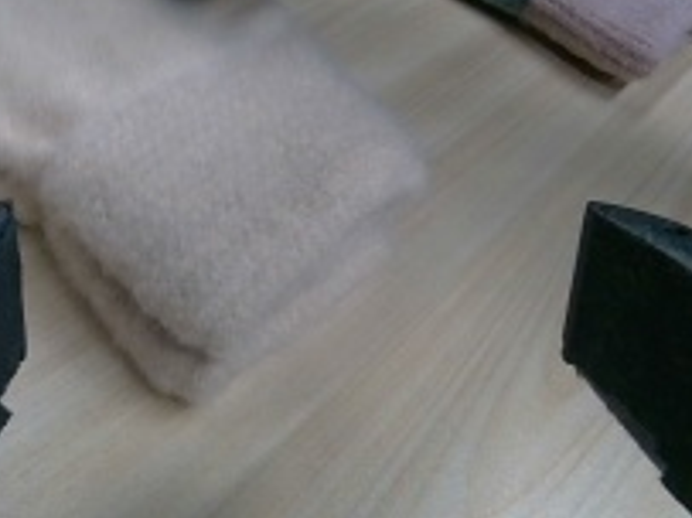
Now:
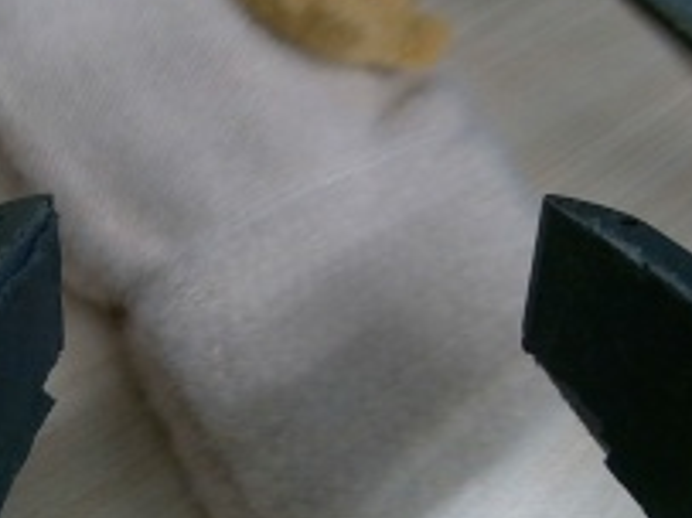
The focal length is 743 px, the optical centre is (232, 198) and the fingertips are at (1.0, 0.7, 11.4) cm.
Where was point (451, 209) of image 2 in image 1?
[279, 83]
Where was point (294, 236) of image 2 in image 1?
[149, 115]
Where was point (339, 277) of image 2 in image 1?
[187, 138]
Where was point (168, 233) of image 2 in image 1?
[52, 130]
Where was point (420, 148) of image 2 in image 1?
[251, 44]
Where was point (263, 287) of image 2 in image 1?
[127, 153]
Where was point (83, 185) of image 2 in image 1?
out of view
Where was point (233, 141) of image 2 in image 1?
[92, 55]
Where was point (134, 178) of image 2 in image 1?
[20, 97]
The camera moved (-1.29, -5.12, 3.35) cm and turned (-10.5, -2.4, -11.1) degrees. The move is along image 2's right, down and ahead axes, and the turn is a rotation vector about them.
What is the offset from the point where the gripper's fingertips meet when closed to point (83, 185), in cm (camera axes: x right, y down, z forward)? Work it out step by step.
Match in image 1: out of view, so can't triangulate
Estimated depth ≈ 12.2 cm
Right of the camera = (x − centre x) × depth ÷ focal length = (83 − 232) × 12.2 ÷ 743 = -2.4 cm
Down from the camera = (y − centre y) × depth ÷ focal length = (185 − 198) × 12.2 ÷ 743 = -0.2 cm
From the fingertips = (right, down, depth) − fingertips = (-2.4, -0.2, 12.2) − (1.0, 0.7, 11.4) = (-3.4, -0.9, 0.8) cm
Between the fingers? maybe
